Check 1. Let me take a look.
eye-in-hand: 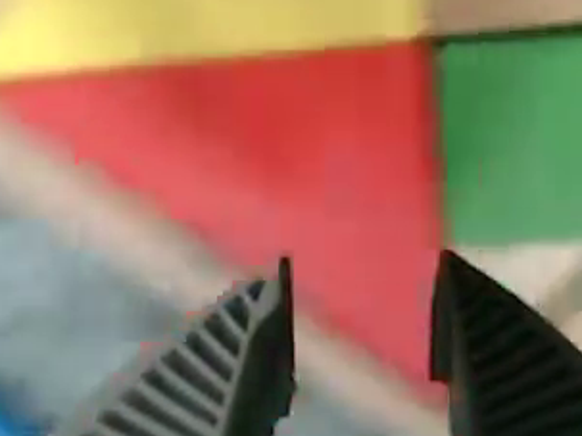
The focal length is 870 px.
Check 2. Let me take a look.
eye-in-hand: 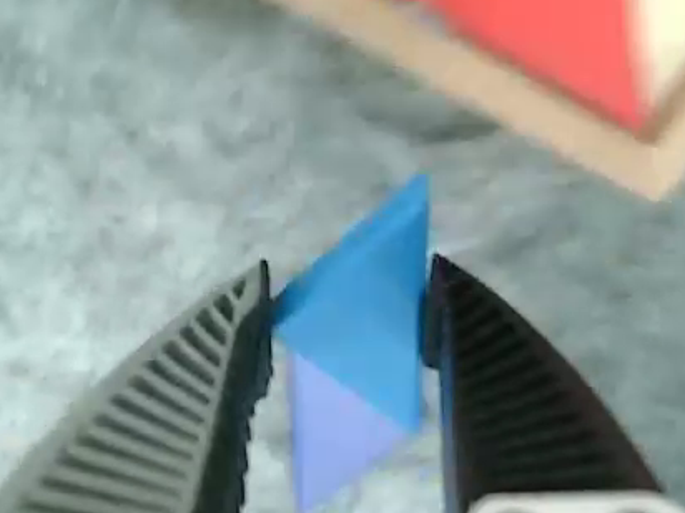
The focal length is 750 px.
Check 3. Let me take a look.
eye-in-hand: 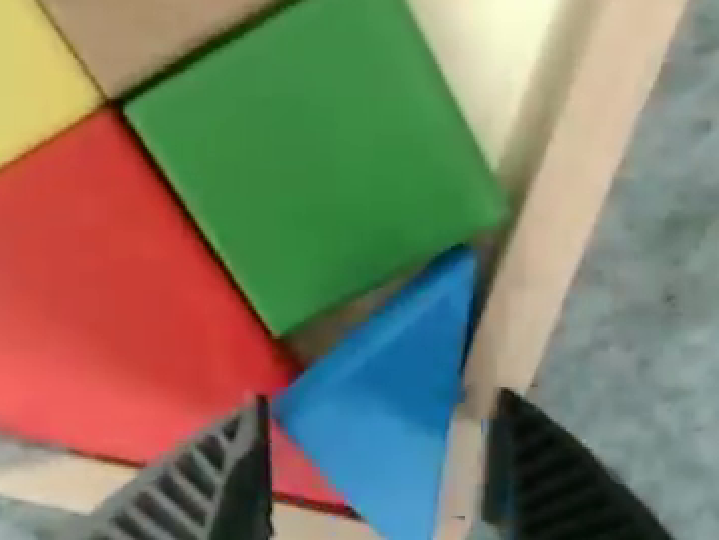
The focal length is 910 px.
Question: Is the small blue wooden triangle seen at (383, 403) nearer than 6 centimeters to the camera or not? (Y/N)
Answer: N

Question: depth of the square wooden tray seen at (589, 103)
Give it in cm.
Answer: about 11 centimeters

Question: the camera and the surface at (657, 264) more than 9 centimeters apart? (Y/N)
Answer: Y

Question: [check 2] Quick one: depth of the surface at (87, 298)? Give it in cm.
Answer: about 19 centimeters

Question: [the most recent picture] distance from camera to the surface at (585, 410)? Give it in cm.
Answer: about 13 centimeters

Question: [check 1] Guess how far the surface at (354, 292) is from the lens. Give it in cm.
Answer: about 15 centimeters

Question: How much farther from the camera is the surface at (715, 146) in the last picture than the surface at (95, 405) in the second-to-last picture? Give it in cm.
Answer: 2 centimeters

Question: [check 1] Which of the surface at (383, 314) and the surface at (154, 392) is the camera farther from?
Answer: the surface at (383, 314)

